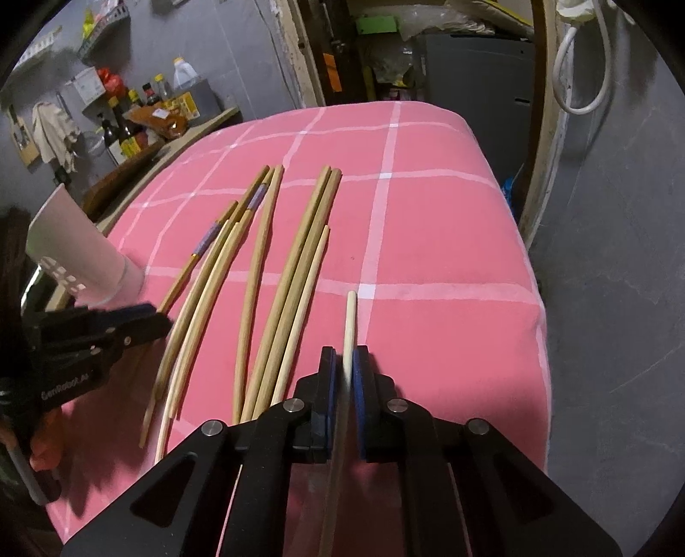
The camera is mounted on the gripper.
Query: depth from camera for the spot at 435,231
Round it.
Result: Around 6in.
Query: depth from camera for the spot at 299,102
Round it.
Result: Around 25in.
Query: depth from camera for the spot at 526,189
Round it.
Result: Around 29in.
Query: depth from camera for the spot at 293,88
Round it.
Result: Around 23in.
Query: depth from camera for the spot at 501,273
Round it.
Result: Around 5in.
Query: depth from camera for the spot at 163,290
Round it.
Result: Around 7in.
